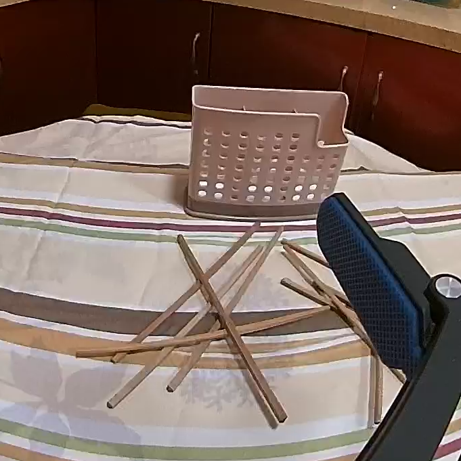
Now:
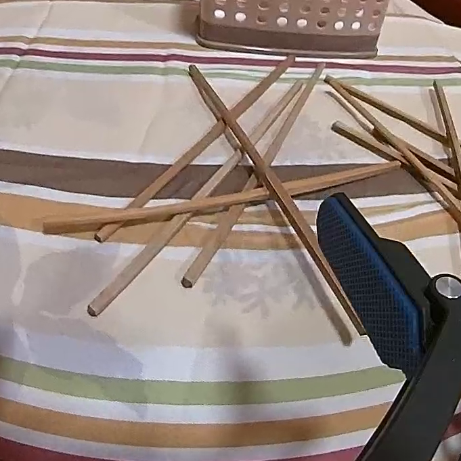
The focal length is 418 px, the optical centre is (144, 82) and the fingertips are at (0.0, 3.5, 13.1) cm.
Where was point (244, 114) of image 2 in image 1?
[216, 274]
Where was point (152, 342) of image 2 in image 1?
[147, 424]
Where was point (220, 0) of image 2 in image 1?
[203, 183]
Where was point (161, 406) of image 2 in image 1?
[152, 460]
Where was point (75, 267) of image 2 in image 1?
[97, 378]
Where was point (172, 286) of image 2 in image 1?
[161, 391]
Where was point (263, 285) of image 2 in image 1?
[219, 392]
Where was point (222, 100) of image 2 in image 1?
[200, 264]
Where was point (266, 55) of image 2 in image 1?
[238, 222]
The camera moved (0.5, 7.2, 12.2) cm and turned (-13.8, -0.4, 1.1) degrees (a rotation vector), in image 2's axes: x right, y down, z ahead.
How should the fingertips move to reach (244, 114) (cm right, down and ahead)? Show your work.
Match in image 1: (216, 274)
Lens distortion: too large to triangulate
Depth ≈ 30.3 cm
Right of the camera ≈ 7.4 cm
Down from the camera ≈ 2.4 cm
From the fingertips = (right, down, depth) - fingertips = (7.4, 2.4, 30.3) - (0.0, 3.5, 13.1) = (7.4, -1.1, 17.2) cm
Would closing now pinch that exact spot? no
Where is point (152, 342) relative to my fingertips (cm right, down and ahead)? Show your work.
Match in image 1: (147, 424)
Lens distortion: too large to triangulate
Depth ≈ 16.8 cm
Right of the camera ≈ 0.4 cm
Down from the camera ≈ 12.2 cm
From the fingertips = (right, down, depth) - fingertips = (0.4, 12.2, 16.8) - (0.0, 3.5, 13.1) = (0.4, 8.7, 3.7) cm
Would closing now pinch that exact spot? no
